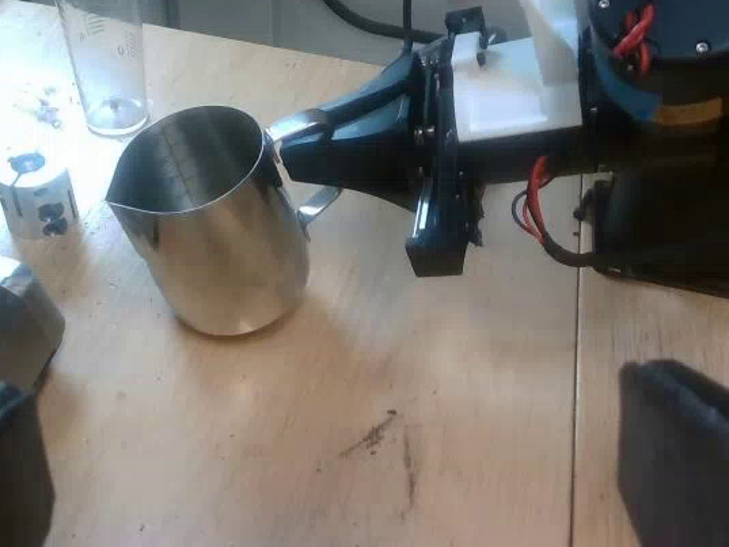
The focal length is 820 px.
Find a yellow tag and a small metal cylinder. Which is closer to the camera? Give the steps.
Yellow tag: at (706, 111), depth ~ 29.4 cm
Small metal cylinder: at (37, 194), depth ~ 45.1 cm
Comparison: 29.4 < 45.1
Closer: yellow tag
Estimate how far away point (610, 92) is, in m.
0.304
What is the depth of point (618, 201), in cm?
45.9
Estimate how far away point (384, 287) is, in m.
0.454
